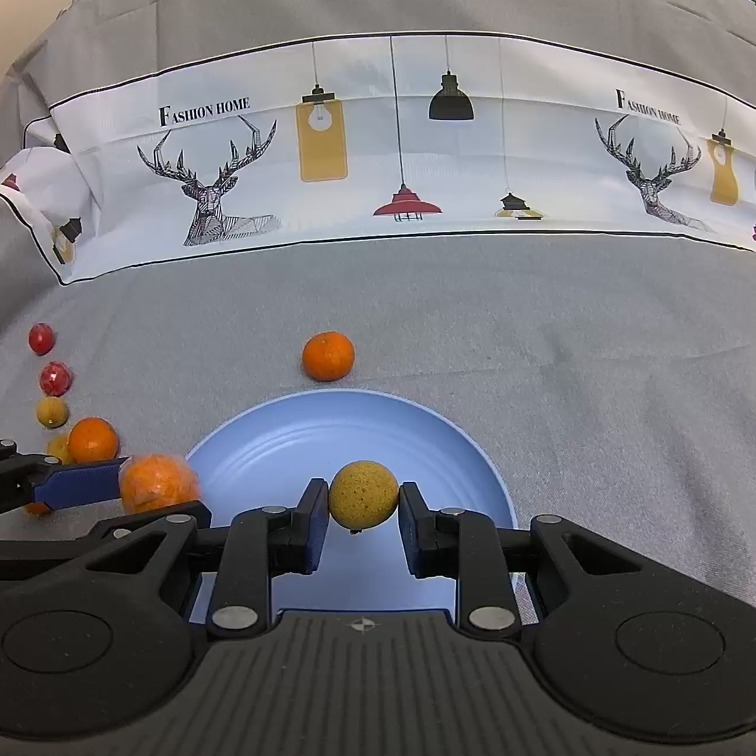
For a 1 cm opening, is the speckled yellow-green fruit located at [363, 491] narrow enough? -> nope
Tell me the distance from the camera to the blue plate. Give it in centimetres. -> 27.2 cm
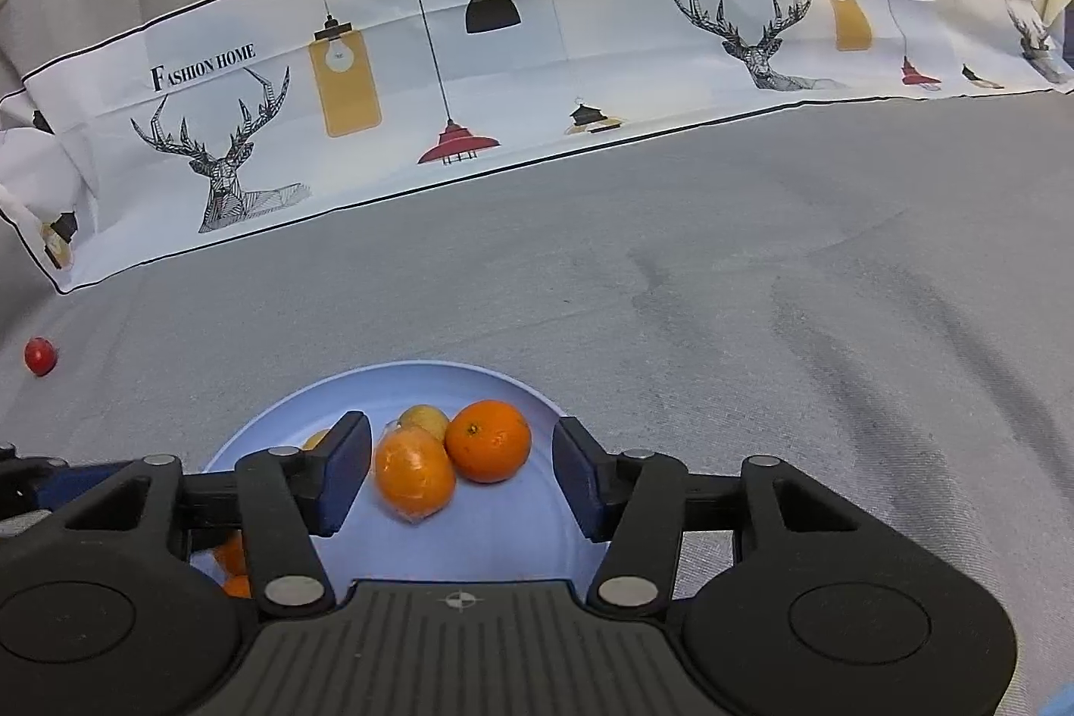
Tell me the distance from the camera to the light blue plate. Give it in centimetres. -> 22.8 cm
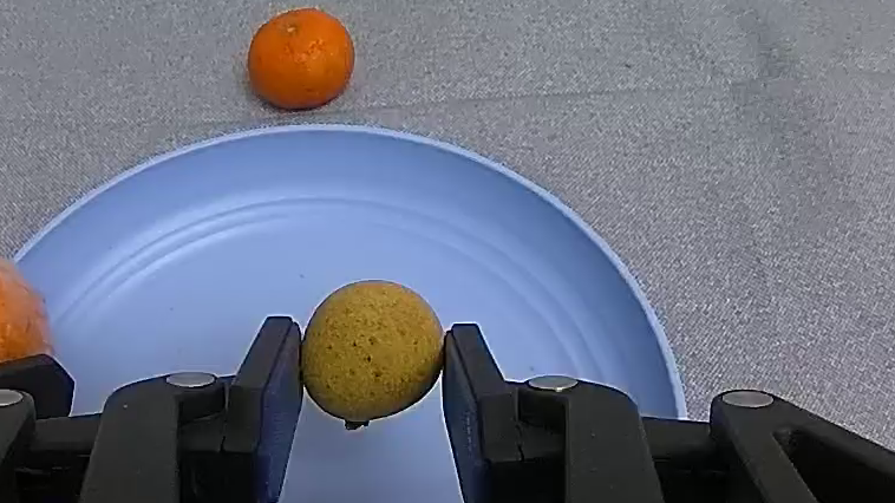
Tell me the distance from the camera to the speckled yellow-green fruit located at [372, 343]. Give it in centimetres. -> 13.4 cm
